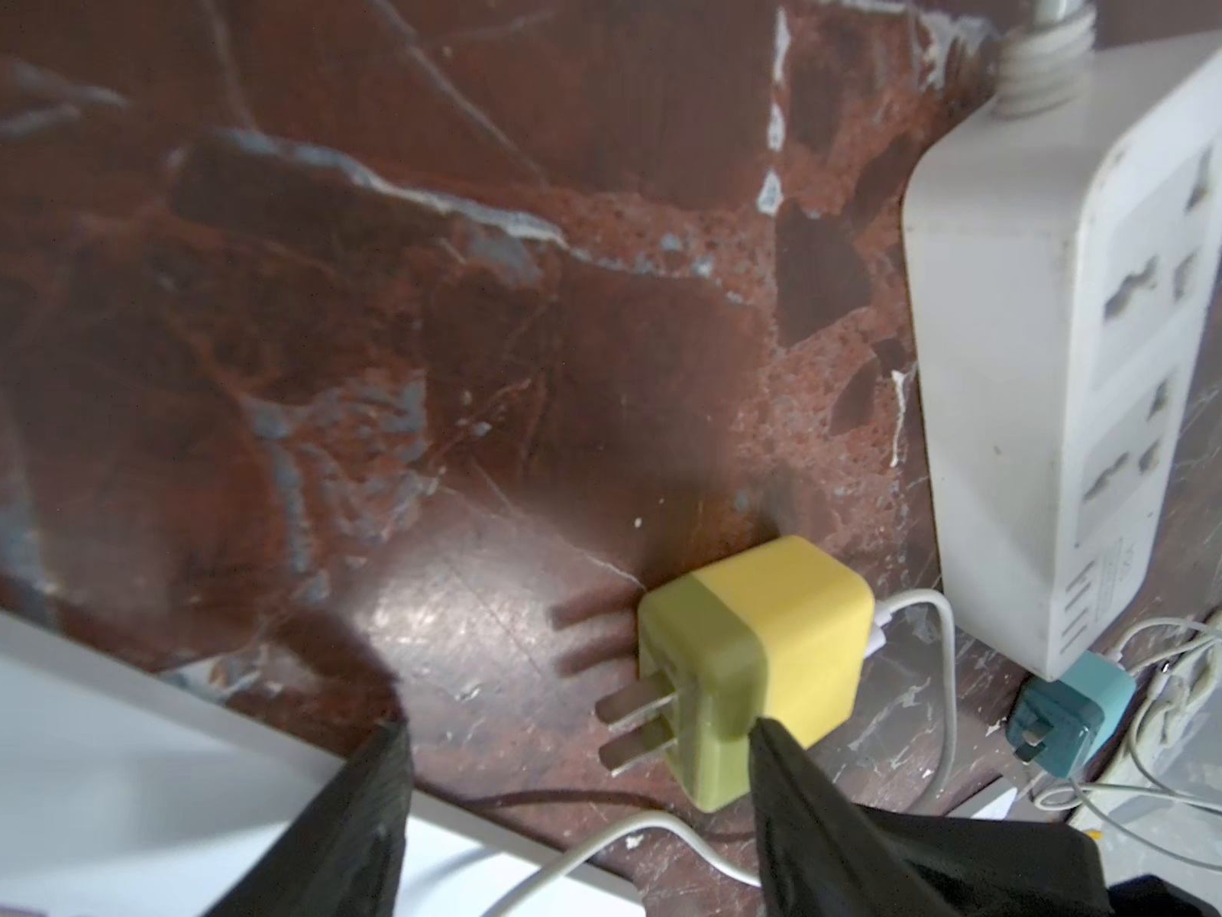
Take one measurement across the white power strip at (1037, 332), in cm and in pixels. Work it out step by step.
Actual span ≈ 15.2 cm
Endpoints: (967, 630), (1105, 51)
Apparent span = √((1105 − 967)² + (630 − 51)²) = 595 px
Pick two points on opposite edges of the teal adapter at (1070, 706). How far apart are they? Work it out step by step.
Actual span ≈ 5.7 cm
Endpoints: (1040, 766), (1097, 655)
Apparent span = √((1097 − 1040)² + (766 − 655)²) = 125 px
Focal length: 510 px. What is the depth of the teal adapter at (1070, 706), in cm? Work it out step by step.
Depth = focal length × actual span ÷ apparent span = 510 × 5.7 ÷ 125 = 23.3 cm
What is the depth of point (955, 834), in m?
0.15
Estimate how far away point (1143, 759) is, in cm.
40.6
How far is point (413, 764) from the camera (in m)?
0.10
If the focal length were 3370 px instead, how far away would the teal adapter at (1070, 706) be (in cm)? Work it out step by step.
Depth = focal length × actual span ÷ apparent span = 3370 × 5.7 ÷ 125 = 153.7 cm
